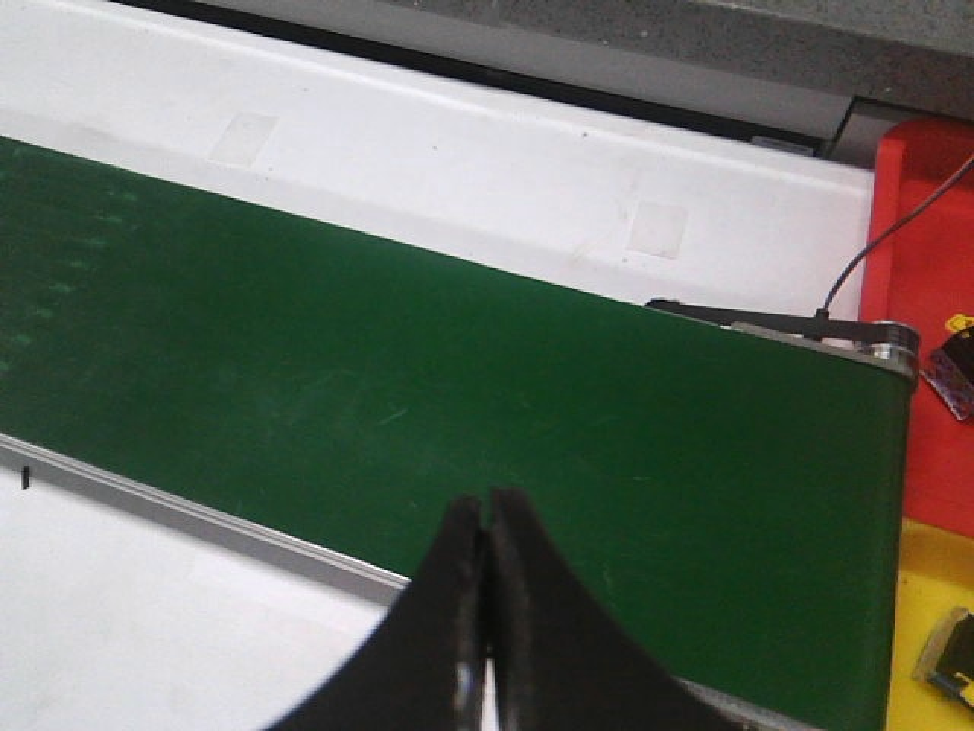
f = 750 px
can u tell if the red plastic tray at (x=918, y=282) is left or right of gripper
From what I can see, right.
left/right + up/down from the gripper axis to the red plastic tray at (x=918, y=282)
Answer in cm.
Move the gripper 23.7 centimeters right and 4.2 centimeters down.
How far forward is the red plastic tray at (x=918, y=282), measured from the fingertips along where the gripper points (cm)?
31.0 centimeters ahead.
